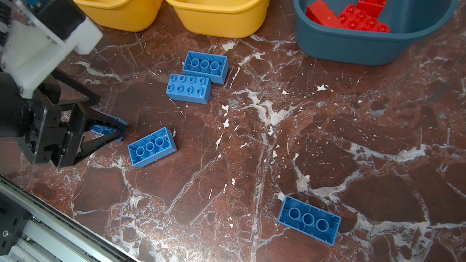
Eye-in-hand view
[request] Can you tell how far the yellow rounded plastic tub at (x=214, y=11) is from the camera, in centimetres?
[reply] I'd estimate 26.4 cm.
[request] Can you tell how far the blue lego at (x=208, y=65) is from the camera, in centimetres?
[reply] I'd estimate 29.6 cm.
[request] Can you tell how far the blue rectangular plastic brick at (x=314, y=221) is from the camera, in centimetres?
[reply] I'd estimate 23.2 cm.
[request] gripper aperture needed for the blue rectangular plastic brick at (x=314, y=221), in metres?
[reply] Close to 0.032 m.
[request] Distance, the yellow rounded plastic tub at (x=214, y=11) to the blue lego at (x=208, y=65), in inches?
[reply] My estimate is 2.5 in.
